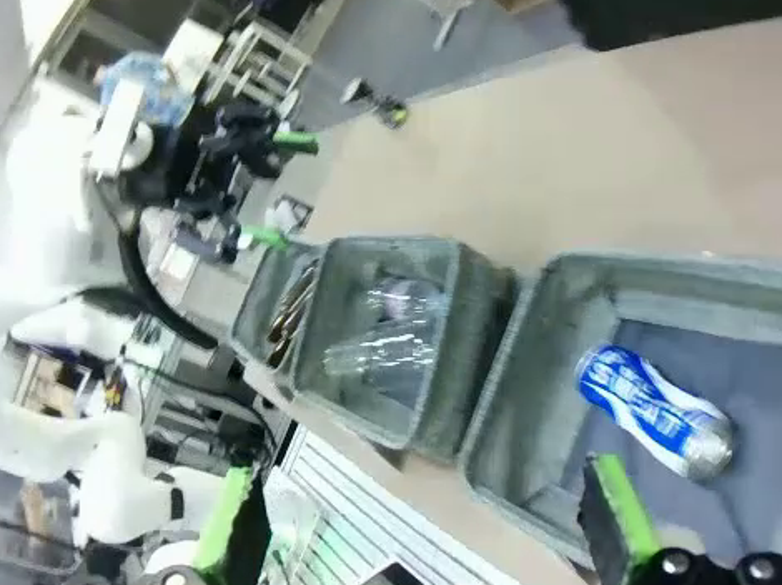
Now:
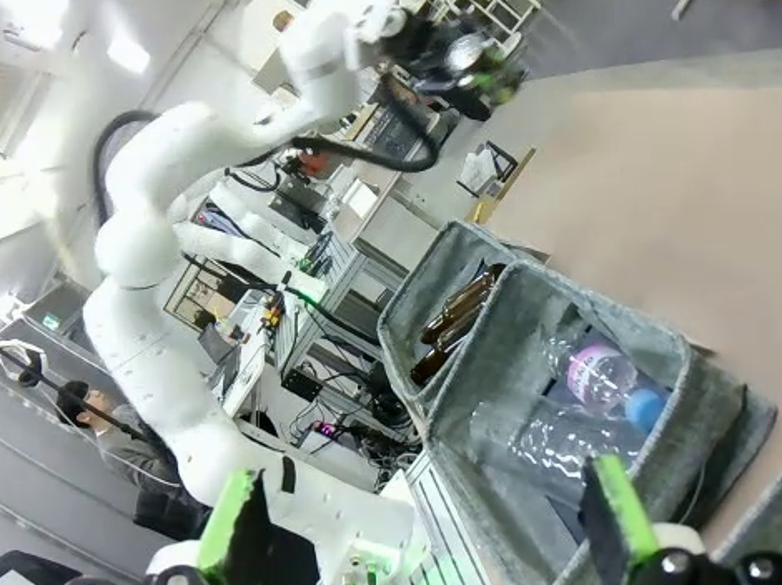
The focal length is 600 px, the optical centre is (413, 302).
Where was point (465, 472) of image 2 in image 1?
[333, 409]
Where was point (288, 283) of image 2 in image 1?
[125, 355]
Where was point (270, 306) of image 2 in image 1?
[110, 386]
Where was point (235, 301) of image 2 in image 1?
[75, 389]
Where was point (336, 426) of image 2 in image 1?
hidden
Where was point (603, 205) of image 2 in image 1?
[389, 195]
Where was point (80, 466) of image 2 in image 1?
out of view
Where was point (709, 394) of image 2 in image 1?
[479, 267]
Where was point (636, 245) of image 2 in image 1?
[419, 214]
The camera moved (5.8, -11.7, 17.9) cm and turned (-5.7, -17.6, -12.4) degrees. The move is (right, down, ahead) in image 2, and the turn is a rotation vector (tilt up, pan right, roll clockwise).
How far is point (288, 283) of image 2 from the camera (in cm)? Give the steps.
Same point in image 1: (125, 355)
Lens distortion: too large to triangulate
Estimated depth: about 239.2 cm
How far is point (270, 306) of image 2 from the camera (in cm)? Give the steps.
Same point in image 1: (110, 386)
Lens distortion: too large to triangulate
Estimated depth: about 287.1 cm
